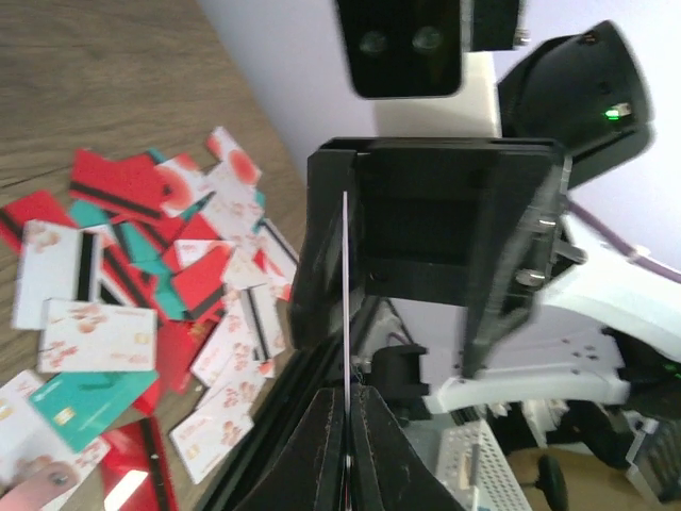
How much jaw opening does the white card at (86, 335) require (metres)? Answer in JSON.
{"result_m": 0.054}

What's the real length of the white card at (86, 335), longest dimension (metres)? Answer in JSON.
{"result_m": 0.086}

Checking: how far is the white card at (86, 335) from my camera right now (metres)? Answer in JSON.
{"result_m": 0.325}

